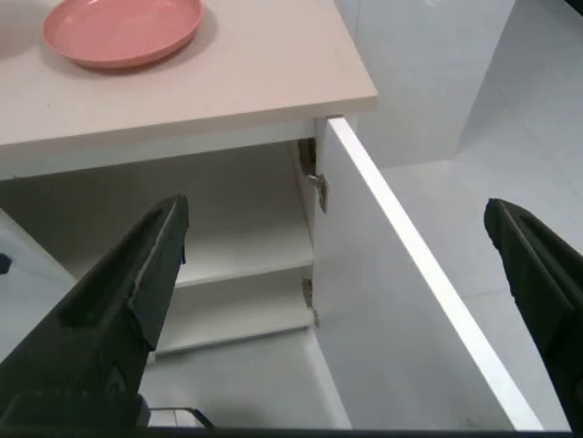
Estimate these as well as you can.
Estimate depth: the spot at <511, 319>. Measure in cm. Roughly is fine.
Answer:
105 cm
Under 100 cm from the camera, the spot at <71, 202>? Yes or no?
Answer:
yes
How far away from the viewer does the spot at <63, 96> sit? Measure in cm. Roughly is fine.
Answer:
39 cm
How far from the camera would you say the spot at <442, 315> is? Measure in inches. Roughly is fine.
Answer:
11 in
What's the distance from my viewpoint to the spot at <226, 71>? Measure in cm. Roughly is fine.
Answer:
41 cm
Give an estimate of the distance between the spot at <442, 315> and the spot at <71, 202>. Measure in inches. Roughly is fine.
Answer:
29 in
